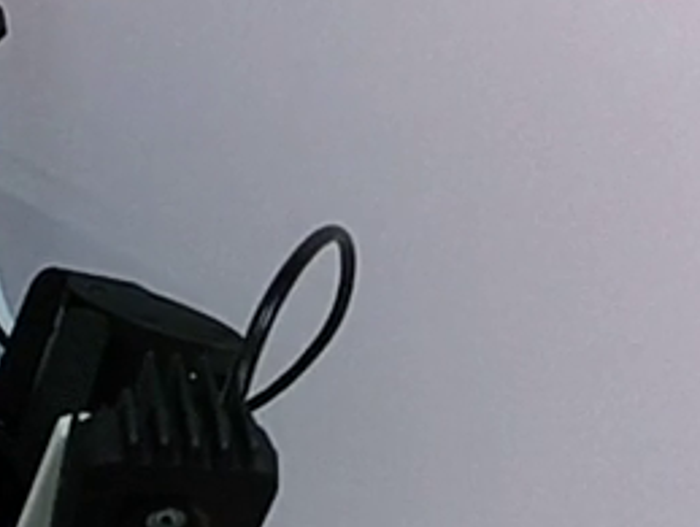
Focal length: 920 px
Checking: how far is the spot at (279, 514) from my camera right now? Say it as you would aloud.
six hundred forty-one millimetres
Need depth of the spot at (555, 85) from the camera. Say it as you would aloud.
five hundred ninety-four millimetres
Depth reading at the spot at (28, 249)? Say it as you would aloud.
five hundred ninety-four millimetres
What distance separates the spot at (677, 409) from the camera? Say it as you would aloud.
six hundred forty-one millimetres
How far away does the spot at (541, 525) sit from the point where this was shot? Say it as you would aloud.
six hundred fifty-three millimetres
